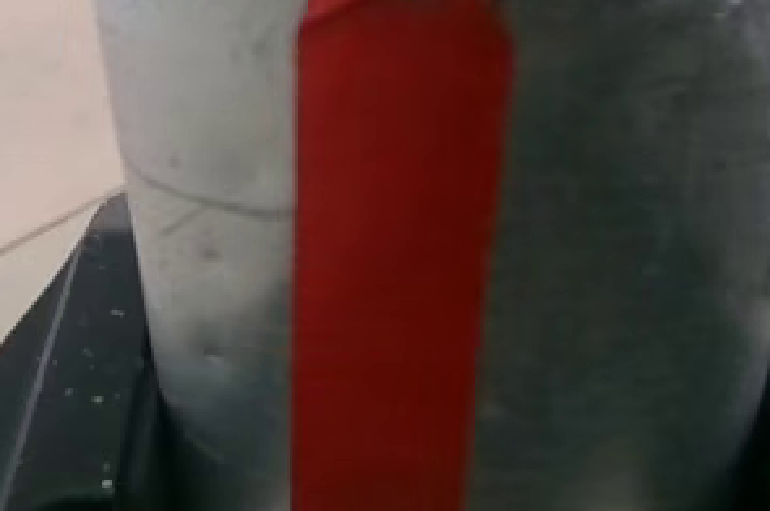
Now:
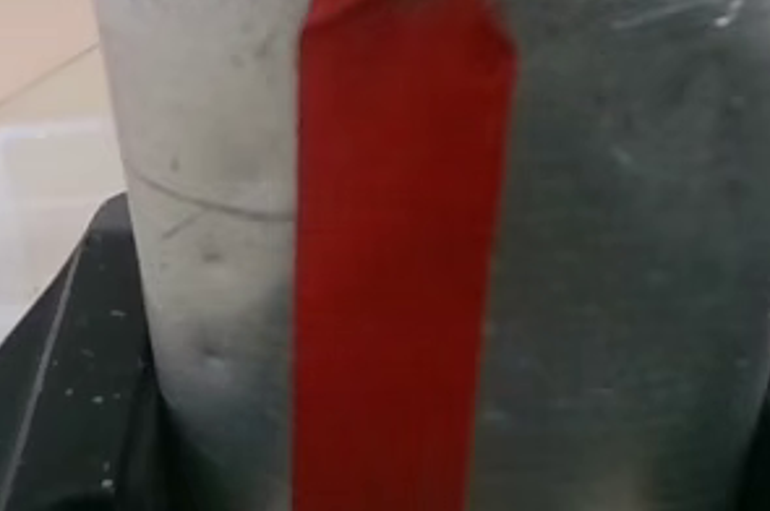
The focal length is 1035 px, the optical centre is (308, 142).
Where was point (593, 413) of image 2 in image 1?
moved
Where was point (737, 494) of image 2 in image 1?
on the gripper
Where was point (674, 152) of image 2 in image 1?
moved
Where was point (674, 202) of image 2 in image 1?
moved
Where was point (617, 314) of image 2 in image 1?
moved
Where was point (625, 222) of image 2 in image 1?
moved
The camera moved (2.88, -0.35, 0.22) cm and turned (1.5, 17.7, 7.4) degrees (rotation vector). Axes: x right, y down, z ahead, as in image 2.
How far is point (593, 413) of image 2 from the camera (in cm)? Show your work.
Match in image 1: it moved, so can't triangulate
Estimated depth ≈ 5.9 cm
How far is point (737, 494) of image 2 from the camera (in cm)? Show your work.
Match in image 1: it moves with the camera, so can't triangulate
Estimated depth ≈ 6.6 cm
